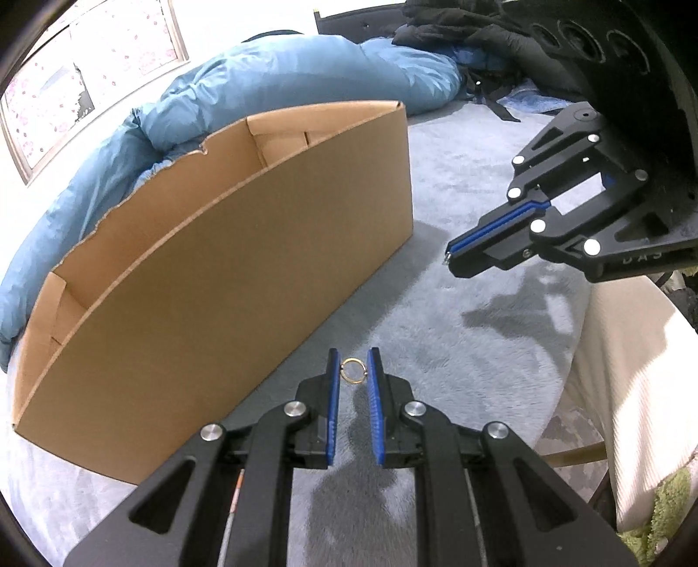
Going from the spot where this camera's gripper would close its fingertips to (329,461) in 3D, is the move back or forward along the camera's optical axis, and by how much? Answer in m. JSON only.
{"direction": "back", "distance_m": 0.064}

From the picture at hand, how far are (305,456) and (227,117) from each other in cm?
51.2

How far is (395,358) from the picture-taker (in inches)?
6.03

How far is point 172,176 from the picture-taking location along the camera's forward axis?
0.734 feet

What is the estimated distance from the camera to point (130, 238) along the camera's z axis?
0.21 m

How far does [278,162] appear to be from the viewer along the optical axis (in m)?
0.10

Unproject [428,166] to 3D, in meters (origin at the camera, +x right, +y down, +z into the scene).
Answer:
(0.104, -0.168, 0.313)

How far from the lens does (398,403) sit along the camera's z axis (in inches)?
3.32

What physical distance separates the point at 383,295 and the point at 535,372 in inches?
4.51

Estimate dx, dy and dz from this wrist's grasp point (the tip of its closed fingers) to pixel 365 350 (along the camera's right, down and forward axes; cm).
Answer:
(1.0, -0.1, 2.9)

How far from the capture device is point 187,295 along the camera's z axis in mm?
94

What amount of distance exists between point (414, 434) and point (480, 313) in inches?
4.50

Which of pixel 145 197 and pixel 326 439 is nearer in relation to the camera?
pixel 326 439

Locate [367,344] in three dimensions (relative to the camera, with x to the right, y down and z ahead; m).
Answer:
(0.011, 0.031, 0.163)

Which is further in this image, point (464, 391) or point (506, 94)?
point (506, 94)

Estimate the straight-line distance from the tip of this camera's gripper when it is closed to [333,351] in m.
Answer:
0.02

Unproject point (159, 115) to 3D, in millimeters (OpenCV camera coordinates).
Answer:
(-383, -360, 347)

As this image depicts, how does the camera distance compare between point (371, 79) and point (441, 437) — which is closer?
point (441, 437)

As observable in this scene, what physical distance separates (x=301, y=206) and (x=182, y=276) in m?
0.06

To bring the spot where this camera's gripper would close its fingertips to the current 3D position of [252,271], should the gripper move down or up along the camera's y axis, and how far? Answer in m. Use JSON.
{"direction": "up", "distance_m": 0.045}

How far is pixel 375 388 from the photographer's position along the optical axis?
0.09 metres

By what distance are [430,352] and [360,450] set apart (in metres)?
0.07

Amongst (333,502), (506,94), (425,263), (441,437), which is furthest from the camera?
(506,94)

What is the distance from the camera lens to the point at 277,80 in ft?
1.08

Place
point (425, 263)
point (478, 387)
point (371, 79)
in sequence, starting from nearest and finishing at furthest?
point (478, 387), point (425, 263), point (371, 79)

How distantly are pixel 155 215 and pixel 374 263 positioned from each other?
9.45 inches

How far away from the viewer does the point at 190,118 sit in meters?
0.36
